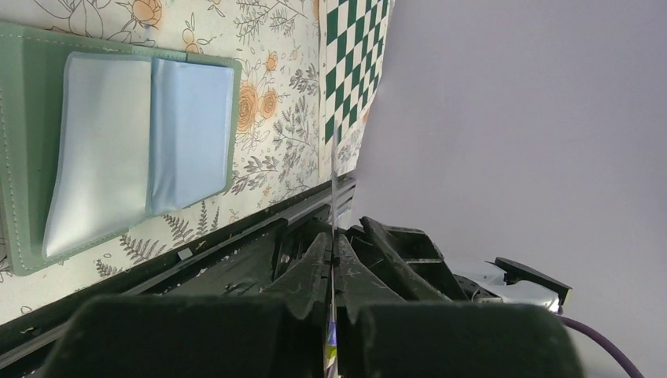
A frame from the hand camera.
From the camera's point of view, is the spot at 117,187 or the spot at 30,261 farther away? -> The spot at 117,187
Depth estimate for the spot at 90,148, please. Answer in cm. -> ~14.7 centimetres
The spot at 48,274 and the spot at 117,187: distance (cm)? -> ~5.2 centimetres
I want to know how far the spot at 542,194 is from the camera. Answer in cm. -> ~69.9 centimetres
